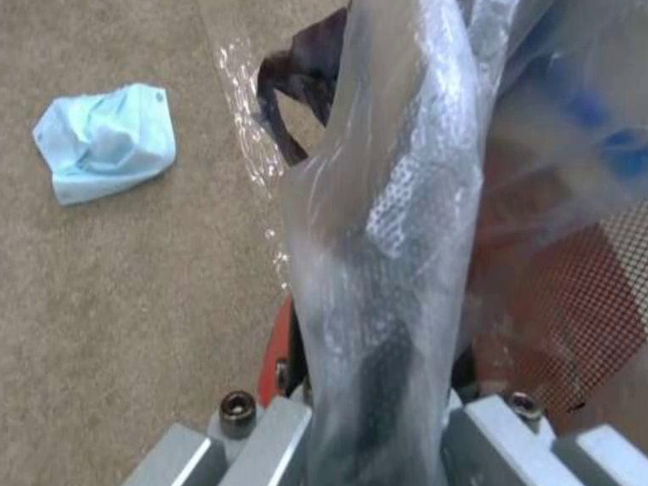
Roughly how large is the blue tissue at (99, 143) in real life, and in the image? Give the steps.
Physical span: about 12.2 cm
Endpoints: (41, 156), (172, 128)
Span in the image = sqrt((172 - 41)^2 + (156 - 128)^2) = 134 px
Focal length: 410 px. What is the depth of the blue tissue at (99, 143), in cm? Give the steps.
Distance = focal length * physical span / span in the image = 410 * 12.2 / 134 = 37.3 cm
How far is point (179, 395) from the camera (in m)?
0.353
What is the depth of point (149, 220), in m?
0.387
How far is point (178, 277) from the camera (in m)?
0.378
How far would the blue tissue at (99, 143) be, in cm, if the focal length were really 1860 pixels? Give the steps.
Distance = focal length * physical span / span in the image = 1860 * 12.2 / 134 = 169.3 cm
